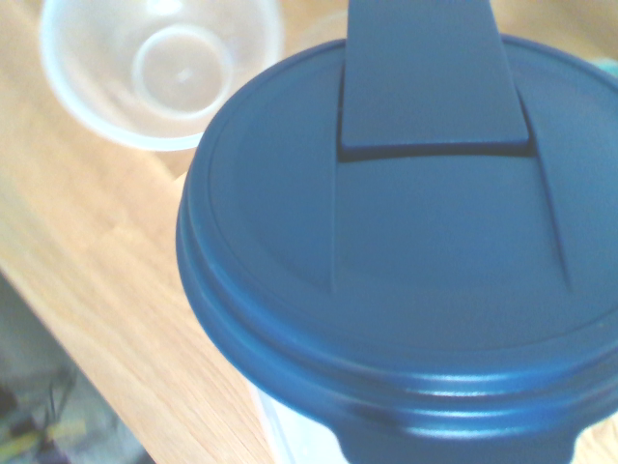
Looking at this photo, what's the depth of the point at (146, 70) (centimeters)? The depth is 47.8 centimeters.
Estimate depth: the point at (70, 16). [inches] Estimated at 17.3 inches.
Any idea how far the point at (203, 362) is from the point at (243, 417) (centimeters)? approx 5.3 centimeters
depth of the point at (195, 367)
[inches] The camera is 18.0 inches from the point at (195, 367).
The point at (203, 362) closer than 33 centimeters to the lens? No.
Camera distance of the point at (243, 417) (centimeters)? Roughly 45.7 centimeters from the viewpoint.
